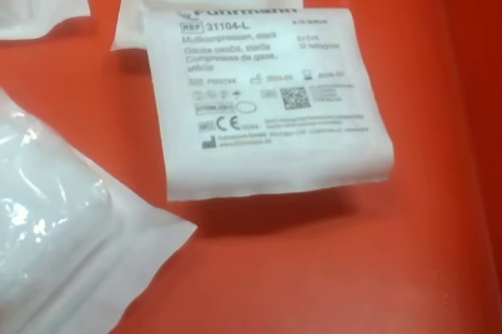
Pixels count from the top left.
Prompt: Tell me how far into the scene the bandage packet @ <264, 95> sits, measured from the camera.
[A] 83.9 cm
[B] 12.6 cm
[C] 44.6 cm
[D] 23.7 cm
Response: [D]

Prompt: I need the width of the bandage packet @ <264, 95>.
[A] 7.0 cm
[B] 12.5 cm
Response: [A]

